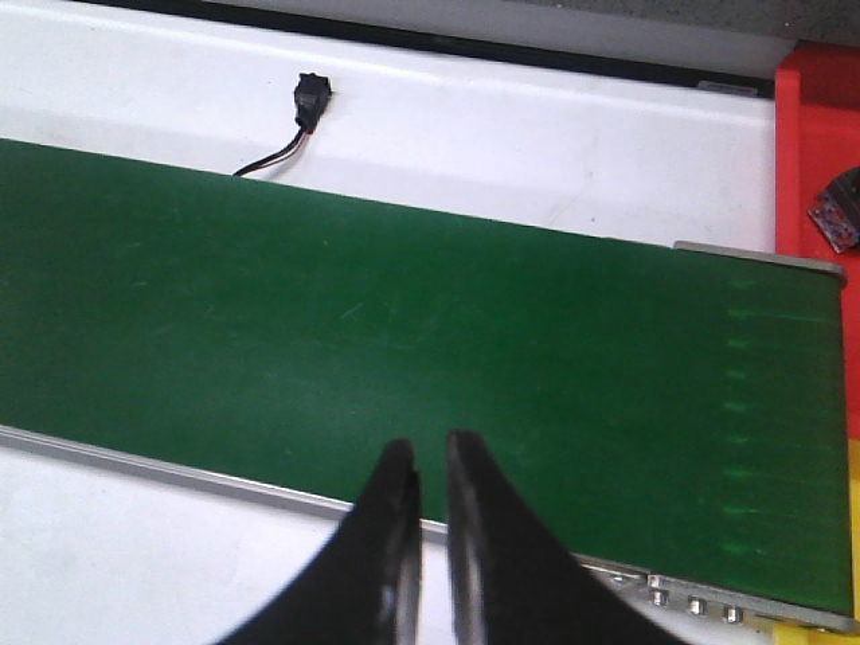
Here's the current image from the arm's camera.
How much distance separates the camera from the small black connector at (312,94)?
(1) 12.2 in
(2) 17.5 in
2

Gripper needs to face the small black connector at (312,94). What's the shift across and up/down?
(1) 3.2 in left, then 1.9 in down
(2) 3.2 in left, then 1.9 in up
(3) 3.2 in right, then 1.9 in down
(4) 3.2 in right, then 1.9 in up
2

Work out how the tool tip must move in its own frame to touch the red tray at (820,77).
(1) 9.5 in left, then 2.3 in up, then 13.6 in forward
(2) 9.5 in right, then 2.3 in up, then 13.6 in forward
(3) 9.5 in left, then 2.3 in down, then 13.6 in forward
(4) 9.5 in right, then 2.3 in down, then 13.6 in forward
2

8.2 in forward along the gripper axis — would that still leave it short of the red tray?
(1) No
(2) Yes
2

